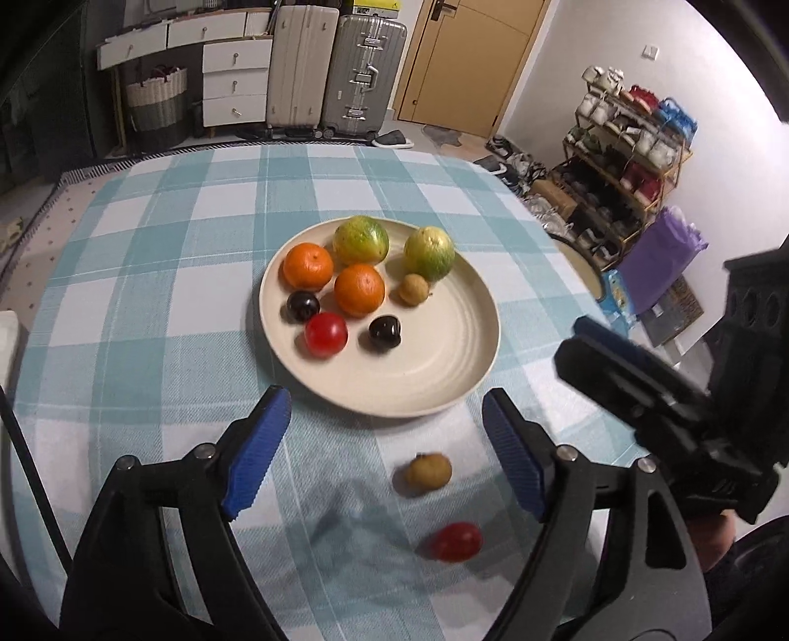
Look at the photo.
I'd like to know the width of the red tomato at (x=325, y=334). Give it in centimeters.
About 3.5 centimeters across.
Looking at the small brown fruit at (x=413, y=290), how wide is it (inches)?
Around 1.1 inches across.
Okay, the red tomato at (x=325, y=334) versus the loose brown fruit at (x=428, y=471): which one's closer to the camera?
Closer: the loose brown fruit
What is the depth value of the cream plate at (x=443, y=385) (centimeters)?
It's 24.9 centimeters away.
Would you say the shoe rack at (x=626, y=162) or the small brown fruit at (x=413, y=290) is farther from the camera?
I think the shoe rack.
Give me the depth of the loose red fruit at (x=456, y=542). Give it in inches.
The loose red fruit at (x=456, y=542) sits about 6.1 inches away.
